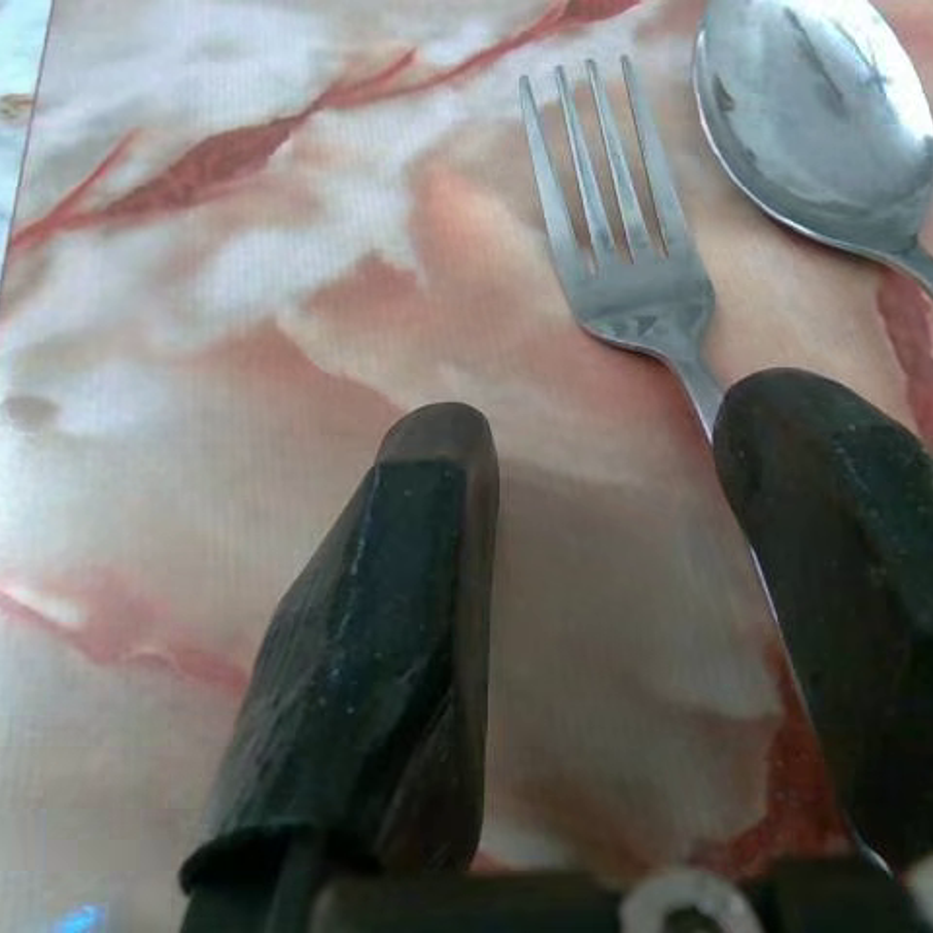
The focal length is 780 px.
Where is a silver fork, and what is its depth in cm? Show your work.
Pixel: (646, 302)
Opposite edges: (560, 278), (689, 233)
Size in pixels = √((689 - 560)² + (278 - 233)²) = 137 px
Physical size ≈ 2.2 cm
Depth = focal length × physical size / size in pixels = 780 × 2.2 / 137 = 12.5 cm
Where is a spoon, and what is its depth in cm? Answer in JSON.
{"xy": [813, 107], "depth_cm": 12.6}
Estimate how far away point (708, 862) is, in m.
0.086
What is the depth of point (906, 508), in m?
0.065
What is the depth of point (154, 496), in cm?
10.9
